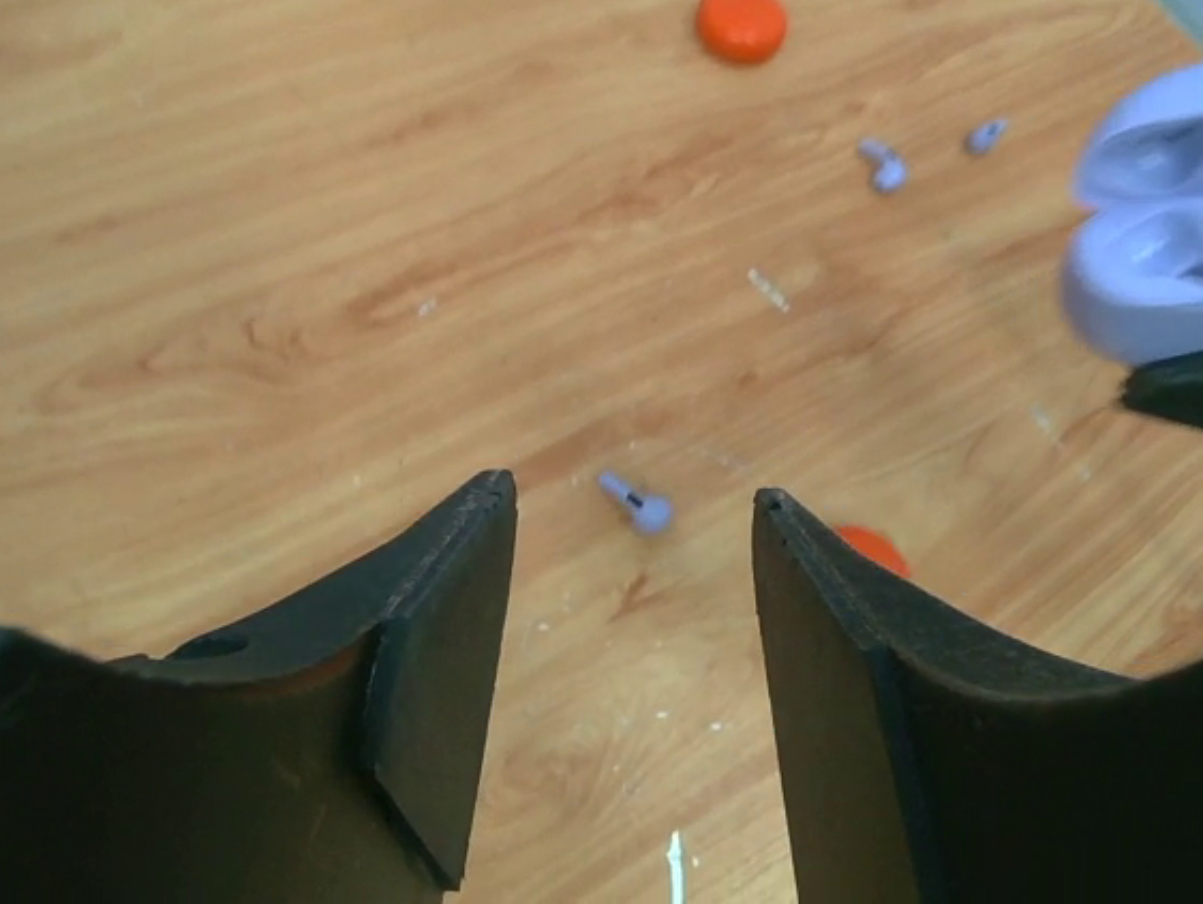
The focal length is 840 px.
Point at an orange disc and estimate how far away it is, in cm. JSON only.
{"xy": [739, 20], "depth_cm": 43.5}
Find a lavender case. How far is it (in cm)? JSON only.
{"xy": [1186, 260], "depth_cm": 14.0}
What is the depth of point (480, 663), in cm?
12.1
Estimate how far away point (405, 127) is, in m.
0.392
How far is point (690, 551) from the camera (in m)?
0.338
